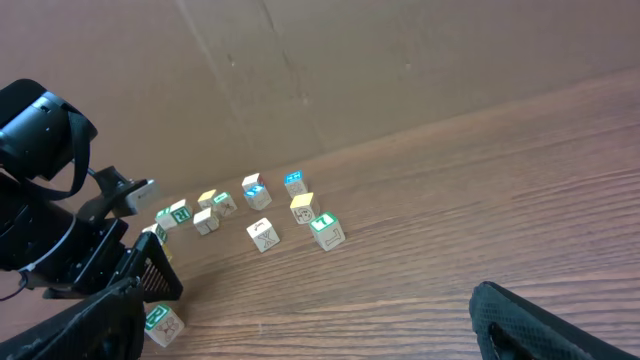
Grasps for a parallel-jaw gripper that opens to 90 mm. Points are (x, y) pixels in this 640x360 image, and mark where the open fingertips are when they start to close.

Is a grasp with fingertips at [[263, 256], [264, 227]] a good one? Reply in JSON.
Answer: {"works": true}

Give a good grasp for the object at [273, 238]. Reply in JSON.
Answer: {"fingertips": [[250, 250], [281, 229]]}

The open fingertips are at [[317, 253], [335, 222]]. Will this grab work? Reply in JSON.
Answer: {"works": true}

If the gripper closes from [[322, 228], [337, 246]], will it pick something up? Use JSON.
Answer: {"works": true}

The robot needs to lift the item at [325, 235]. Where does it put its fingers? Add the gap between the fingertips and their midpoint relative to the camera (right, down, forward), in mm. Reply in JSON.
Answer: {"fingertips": [[307, 248], [348, 223]], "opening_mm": 60, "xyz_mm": [14, 71, 405]}

